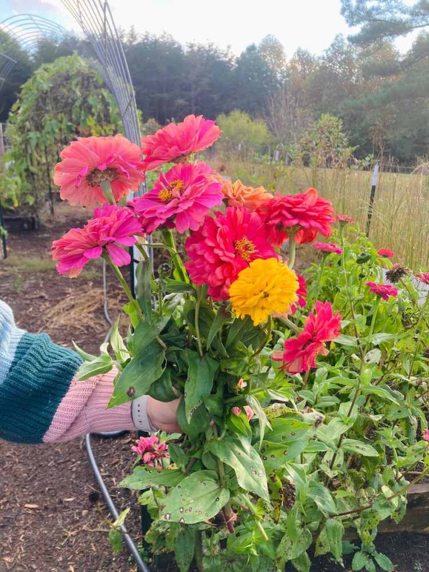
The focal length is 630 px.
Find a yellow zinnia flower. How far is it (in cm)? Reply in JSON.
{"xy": [263, 290], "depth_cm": 66.1}
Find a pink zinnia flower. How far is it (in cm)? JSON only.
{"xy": [226, 249], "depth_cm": 70.1}
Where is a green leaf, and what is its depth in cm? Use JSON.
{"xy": [198, 380], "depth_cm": 80.6}
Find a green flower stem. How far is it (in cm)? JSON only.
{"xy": [198, 318], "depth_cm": 80.9}
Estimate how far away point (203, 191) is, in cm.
69.4
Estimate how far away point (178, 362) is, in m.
0.84
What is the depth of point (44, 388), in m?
1.12
